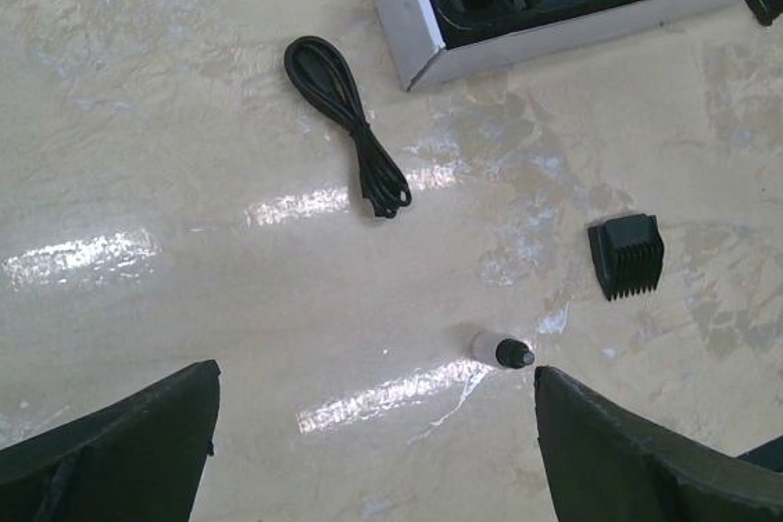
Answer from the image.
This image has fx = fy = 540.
Would cropping away the left half of the photo leave the square black comb guard in it?
=> yes
If you crop this photo a little at a time from the bottom edge, which of the square black comb guard or the black cap seen at <511, 351> gets cut off first?
=> the black cap
If only the black cap seen at <511, 351> can be moved, which way, right or left, should it go in the camera image to line up with the gripper?
=> left
